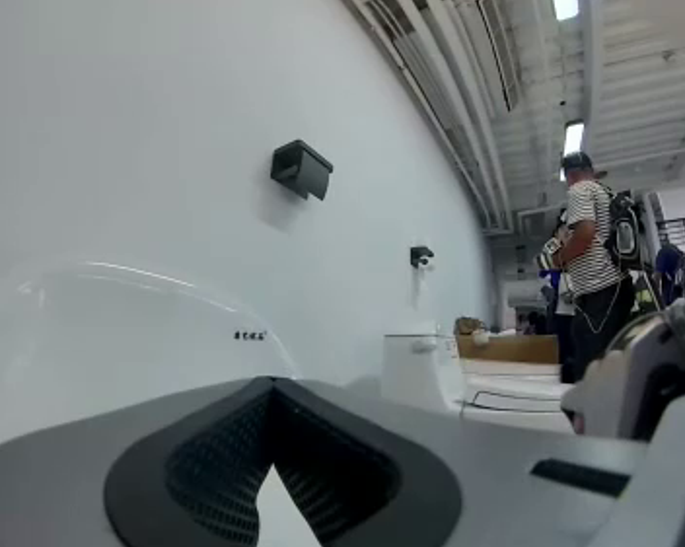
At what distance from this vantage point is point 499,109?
284.2 cm

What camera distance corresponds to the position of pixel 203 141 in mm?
611

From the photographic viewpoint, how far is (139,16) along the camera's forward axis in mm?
448

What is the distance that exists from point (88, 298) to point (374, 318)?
3.515ft

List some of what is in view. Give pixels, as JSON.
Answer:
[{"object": "striped shirt", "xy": [598, 238]}]

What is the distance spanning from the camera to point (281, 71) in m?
0.881

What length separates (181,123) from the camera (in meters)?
0.563

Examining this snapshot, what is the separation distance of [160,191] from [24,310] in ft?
1.434

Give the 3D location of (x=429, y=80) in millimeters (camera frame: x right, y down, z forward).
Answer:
(804, -1596, 2213)

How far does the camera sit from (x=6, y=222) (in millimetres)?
273

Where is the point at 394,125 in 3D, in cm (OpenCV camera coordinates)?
(33.9, -87.9, 166.6)

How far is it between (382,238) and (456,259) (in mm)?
1319

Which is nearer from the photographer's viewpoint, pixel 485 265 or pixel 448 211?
pixel 448 211

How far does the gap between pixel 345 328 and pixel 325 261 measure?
24.5cm

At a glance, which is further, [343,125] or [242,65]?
[343,125]

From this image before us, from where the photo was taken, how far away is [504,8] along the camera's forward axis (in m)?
1.945

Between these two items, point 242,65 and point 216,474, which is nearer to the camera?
point 216,474

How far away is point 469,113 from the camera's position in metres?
2.620
